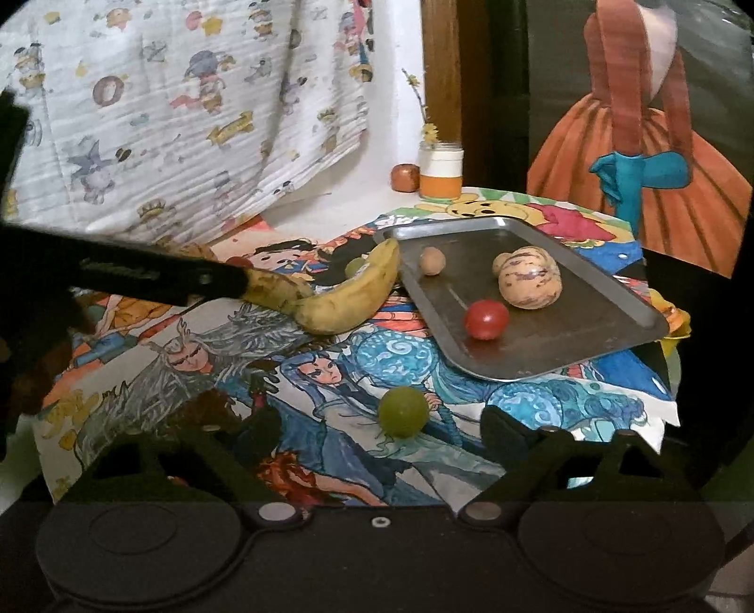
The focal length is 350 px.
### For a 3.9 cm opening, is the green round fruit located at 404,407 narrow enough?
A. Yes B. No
A

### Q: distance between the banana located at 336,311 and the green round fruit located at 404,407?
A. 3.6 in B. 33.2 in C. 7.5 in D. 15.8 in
A

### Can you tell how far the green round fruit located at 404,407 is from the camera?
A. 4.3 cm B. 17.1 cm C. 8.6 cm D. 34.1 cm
B

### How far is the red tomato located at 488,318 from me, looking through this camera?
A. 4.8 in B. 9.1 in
B

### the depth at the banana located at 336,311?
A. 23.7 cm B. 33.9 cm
A

